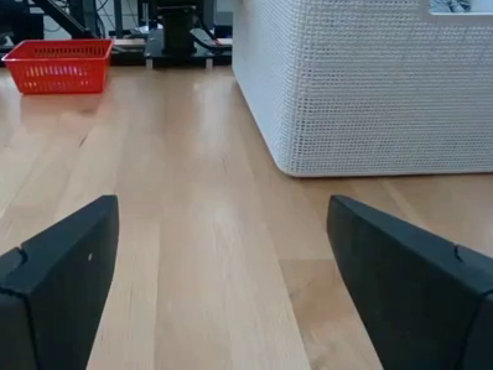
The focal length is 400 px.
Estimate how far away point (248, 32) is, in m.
0.505
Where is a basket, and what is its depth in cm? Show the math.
Position in the image: (60, 64)
Opposite edges: (6, 67), (109, 65)
Apparent size = √((109 − 6)² + (67 − 65)²) = 103 px
Physical size ≈ 14.7 cm
Distance from the camera = focal length × physical size ÷ apparent size = 400 × 14.7 ÷ 103 = 57.1 cm
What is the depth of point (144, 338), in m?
0.251
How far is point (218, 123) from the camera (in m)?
0.523
